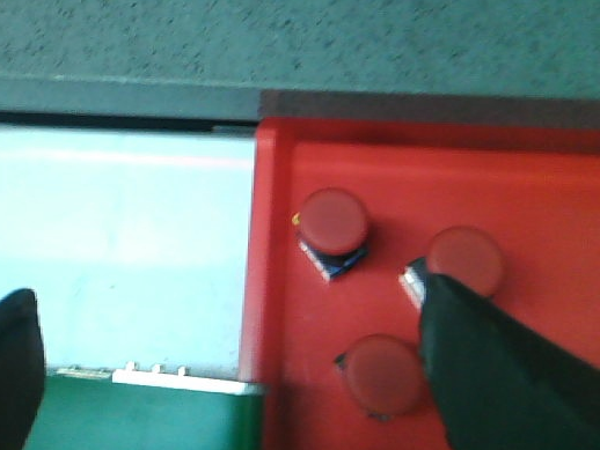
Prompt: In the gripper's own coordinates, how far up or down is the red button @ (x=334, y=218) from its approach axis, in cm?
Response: 6.0 cm down.

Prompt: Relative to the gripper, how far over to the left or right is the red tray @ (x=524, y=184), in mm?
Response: 189 mm to the right.

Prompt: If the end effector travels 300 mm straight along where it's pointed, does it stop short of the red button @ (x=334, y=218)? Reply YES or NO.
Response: NO.

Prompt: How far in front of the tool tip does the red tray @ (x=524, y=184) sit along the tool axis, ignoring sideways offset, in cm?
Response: 25.1 cm.

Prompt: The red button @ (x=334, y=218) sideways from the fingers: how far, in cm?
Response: 5.4 cm to the right.

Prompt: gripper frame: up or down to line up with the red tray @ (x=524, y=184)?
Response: Down.

